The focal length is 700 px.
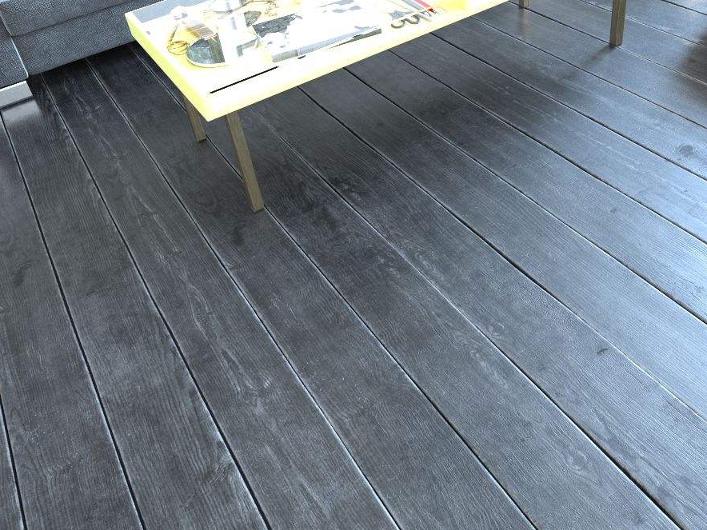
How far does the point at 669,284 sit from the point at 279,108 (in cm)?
124

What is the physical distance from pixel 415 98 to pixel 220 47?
9.39m

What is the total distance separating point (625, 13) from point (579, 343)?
1.23 metres

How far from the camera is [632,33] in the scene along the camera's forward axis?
218 centimetres

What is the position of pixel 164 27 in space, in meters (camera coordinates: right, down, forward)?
(-2.98, -3.73, 10.75)

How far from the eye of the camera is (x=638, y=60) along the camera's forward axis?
6.74 ft

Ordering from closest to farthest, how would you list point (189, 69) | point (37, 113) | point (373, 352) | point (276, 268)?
point (373, 352) < point (276, 268) < point (37, 113) < point (189, 69)

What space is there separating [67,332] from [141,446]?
38 cm

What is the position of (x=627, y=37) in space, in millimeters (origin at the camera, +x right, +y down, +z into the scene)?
(870, -721, 2168)

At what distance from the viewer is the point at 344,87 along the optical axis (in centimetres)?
219

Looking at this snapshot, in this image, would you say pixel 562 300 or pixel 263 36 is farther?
pixel 263 36

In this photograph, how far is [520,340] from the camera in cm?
137

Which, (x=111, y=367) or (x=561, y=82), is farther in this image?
(x=561, y=82)

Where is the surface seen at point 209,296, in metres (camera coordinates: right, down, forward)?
(-0.32, 0.07, 1.59)

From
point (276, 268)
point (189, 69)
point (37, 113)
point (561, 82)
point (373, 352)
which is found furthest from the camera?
point (189, 69)

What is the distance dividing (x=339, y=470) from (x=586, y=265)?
2.20 feet

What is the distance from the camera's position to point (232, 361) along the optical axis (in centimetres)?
144

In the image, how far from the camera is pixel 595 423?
1227mm

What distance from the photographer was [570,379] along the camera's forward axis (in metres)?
1.30

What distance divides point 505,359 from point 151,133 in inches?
52.9

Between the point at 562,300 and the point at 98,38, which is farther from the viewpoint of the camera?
the point at 98,38

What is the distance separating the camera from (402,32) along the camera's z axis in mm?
1627

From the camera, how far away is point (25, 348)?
1549mm
